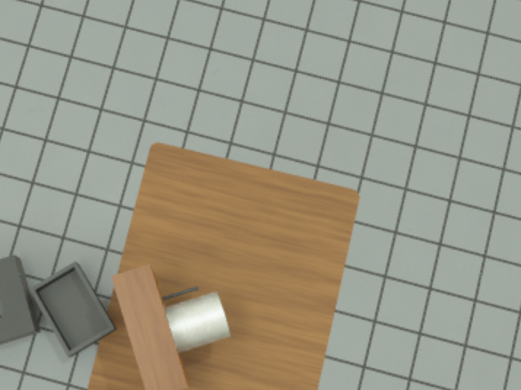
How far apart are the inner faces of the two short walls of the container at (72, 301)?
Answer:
81 millimetres
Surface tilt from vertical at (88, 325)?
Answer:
90°
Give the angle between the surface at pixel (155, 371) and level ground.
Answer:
0°
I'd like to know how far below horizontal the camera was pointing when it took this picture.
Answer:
79°
